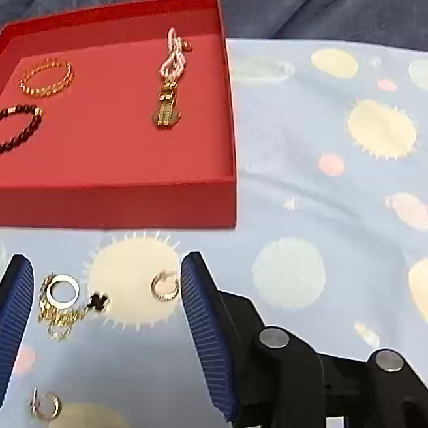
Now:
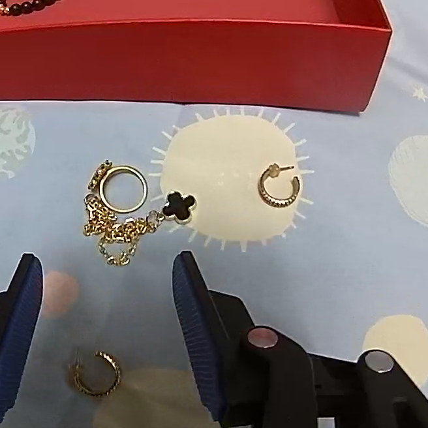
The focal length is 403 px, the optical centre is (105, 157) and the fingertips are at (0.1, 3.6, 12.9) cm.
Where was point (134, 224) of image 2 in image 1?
[69, 314]
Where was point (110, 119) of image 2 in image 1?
[56, 243]
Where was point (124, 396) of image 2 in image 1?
[65, 420]
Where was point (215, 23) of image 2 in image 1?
[123, 186]
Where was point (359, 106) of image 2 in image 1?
[231, 223]
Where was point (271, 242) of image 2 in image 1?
[157, 324]
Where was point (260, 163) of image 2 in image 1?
[153, 271]
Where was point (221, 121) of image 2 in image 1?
[128, 243]
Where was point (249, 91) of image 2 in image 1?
[150, 220]
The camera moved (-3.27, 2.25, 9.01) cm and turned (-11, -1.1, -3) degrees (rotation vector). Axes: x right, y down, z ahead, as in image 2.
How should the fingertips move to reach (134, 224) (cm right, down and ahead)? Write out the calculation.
Same point in image 1: (69, 314)
Lens distortion: large, but it has little effect on this depth
Corrected for the turn = (69, 314) rotated by (11, 1.1, 3) degrees = (73, 228)
Shift in x = 73 - 134 = -61 px
Pixels from centre = 73 - 105 = -32 px
Depth = (focal length * move right - pixels from centre * move ahead) / shift = (403 * (-3.27) - (-32) * 9.01) / (-61) = (-1317.81 - (-288.32)) / (-61) = -1029.49 / (-61) = 16.9 cm
Right of the camera = (x - centre x) * depth / focal length = (134 - 105) * 16.9 / 403 = 1.2 cm
Down from the camera = (y - centre y) * depth / focal length = (224 - 157) * 16.9 / 403 = 2.8 cm
From the fingertips = (right, down, depth) - fingertips = (1.2, 2.8, 16.9) - (0.1, 3.6, 12.9) = (1.1, -0.8, 4.0) cm
Between the fingers? no
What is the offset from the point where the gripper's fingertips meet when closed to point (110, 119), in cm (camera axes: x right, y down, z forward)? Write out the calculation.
Same point in image 1: (56, 243)
Lens distortion: small
Corrected for the turn = (56, 243) rotated by (11, 1.1, 3) degrees = (62, 162)
Shift in x = 62 - 110 = -48 px
Pixels from centre = 62 - 105 = -43 px
Depth = (focal length * move right - pixels from centre * move ahead) / shift = (403 * (-3.27) - (-43) * 9.01) / (-48) = (-1317.81 - (-387.43)) / (-48) = -930.38 / (-48) = 19.4 cm
Right of the camera = (x - centre x) * depth / focal length = (110 - 105) * 19.4 / 403 = 0.2 cm
Down from the camera = (y - centre y) * depth / focal length = (119 - 157) * 19.4 / 403 = -1.8 cm
From the fingertips = (right, down, depth) - fingertips = (0.2, -1.8, 19.4) - (0.1, 3.6, 12.9) = (0.1, -5.4, 6.5) cm
Between the fingers? no
